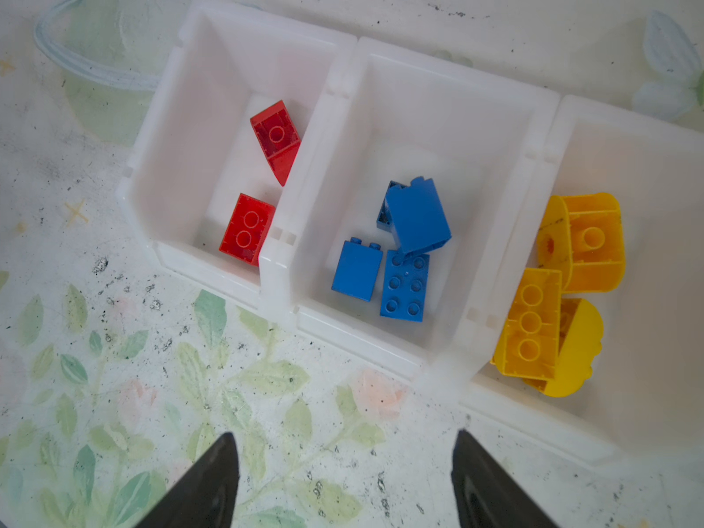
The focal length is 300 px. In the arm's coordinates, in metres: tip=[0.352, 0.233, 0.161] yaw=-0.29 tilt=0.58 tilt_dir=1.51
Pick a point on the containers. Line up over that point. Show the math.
Containers: at (323, 115)
Going straight down, the gripper lands at: (371, 369)
Error right in the image ~ -0.025 m
Error up in the image ~ 0.149 m
Image right, in the arm's axes = (cos(yaw), sin(yaw)) = (cos(-0.29), sin(-0.29)) = (0.958, -0.286)
Image up, in the arm's axes = (-sin(yaw), cos(yaw)) = (0.286, 0.958)
Move = error right * image right + error up * image up = -0.025 * (0.958, -0.286) + 0.149 * (0.286, 0.958) = (0.019, 0.150) m
Target = tip + move = (0.352, 0.233) + (0.019, 0.150) = (0.371, 0.383) m
Length of the move = sqrt(0.019**2 + 0.150**2) = 0.151 m
Lined up before the move (within 0.02 m)? 0.151 >= 0.02, so no
